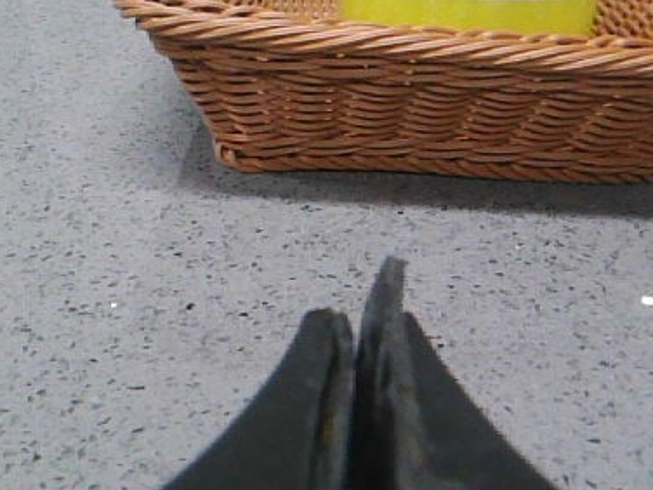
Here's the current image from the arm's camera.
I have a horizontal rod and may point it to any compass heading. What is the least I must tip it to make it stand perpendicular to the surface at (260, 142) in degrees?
23°.
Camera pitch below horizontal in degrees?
32°.
